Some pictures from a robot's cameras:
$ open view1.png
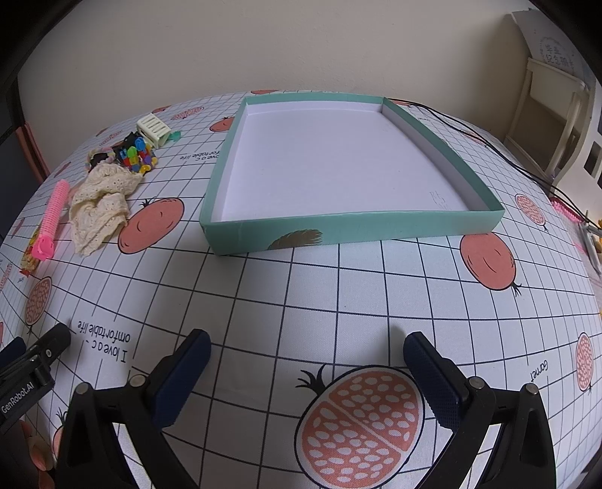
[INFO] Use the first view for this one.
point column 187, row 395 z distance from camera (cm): 7.6
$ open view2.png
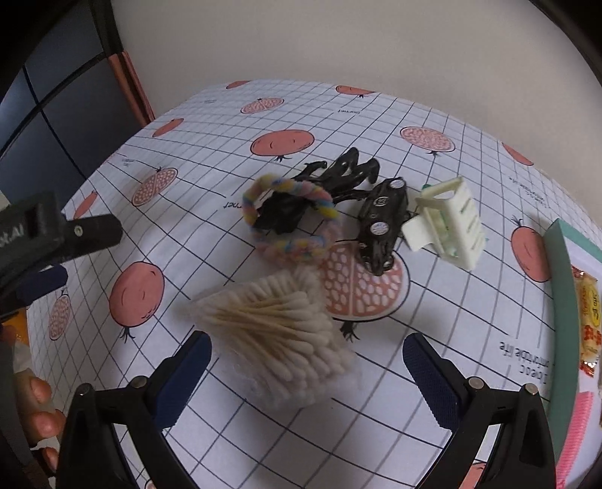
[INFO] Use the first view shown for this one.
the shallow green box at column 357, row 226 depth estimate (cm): 13.5
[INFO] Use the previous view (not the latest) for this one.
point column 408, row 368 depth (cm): 10.3
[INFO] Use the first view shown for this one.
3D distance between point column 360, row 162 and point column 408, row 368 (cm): 18.5
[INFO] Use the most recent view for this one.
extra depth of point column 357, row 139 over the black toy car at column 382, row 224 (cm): 10.0
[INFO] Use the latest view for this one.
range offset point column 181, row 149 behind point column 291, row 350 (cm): 16.6
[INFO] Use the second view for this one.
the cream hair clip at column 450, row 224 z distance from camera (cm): 10.8
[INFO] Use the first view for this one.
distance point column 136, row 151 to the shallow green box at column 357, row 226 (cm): 24.9
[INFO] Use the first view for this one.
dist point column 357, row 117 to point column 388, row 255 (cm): 25.4
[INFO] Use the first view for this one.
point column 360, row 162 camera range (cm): 20.6
